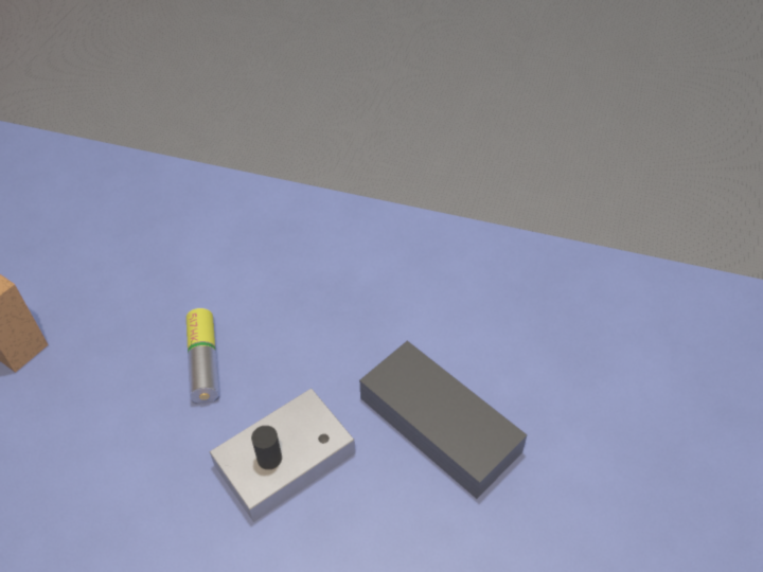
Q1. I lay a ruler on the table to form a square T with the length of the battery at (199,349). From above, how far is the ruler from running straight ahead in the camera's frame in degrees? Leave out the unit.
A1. 79

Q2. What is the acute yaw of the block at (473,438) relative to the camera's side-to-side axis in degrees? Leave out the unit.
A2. 45

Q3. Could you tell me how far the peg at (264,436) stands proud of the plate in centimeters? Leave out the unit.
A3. 2.6

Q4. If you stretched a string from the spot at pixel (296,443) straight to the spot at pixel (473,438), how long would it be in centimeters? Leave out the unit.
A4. 10.5

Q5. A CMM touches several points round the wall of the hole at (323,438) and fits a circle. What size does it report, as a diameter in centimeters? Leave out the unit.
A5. 0.7

